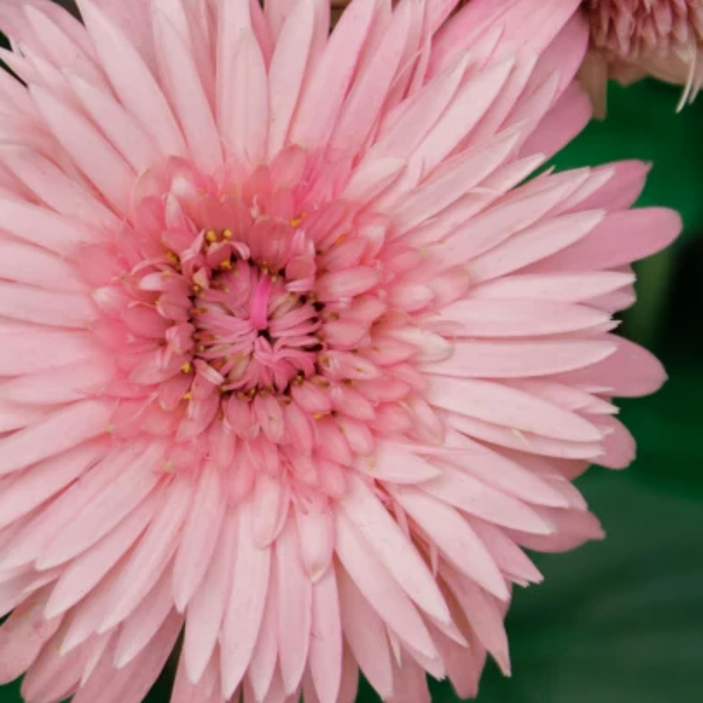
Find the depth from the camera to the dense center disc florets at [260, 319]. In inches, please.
8.8 in

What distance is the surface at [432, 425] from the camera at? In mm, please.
210 mm

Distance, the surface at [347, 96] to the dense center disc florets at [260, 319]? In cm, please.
3.0 cm

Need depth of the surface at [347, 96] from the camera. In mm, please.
207 mm

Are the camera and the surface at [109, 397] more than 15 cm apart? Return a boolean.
True

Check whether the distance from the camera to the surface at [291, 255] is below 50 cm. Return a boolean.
True

